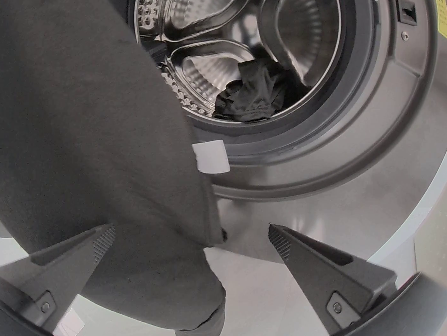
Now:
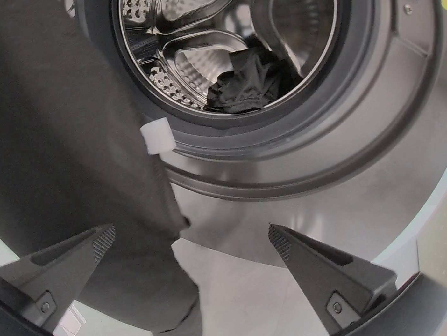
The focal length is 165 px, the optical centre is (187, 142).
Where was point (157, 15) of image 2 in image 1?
[165, 22]
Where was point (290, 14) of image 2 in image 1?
[294, 25]
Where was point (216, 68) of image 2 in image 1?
[221, 74]
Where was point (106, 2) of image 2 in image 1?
[123, 12]
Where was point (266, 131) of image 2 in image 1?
[275, 140]
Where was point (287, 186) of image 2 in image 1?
[292, 188]
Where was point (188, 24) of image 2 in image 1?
[197, 32]
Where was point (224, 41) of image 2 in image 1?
[230, 49]
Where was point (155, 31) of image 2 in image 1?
[164, 38]
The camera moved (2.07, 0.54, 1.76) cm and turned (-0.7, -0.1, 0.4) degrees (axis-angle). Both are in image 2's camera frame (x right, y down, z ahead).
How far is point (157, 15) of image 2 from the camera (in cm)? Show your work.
Same point in image 1: (165, 22)
Lens distortion: too large to triangulate
Estimated depth ≈ 40.8 cm
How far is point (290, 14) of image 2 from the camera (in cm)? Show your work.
Same point in image 1: (294, 25)
Lens distortion: too large to triangulate
Estimated depth ≈ 26.9 cm
